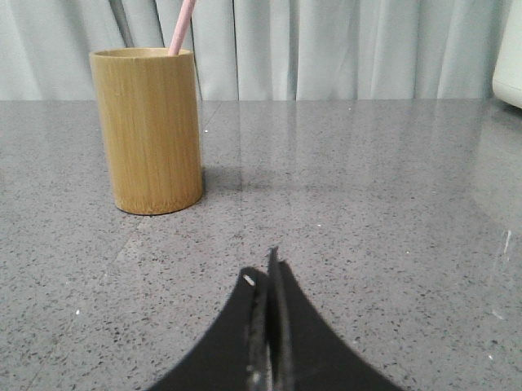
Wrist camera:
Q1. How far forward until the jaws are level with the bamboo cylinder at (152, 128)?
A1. around 21 centimetres

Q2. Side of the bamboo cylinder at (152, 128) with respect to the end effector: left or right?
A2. left

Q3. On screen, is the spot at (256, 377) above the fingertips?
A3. no

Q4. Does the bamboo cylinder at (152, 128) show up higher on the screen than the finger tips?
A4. yes

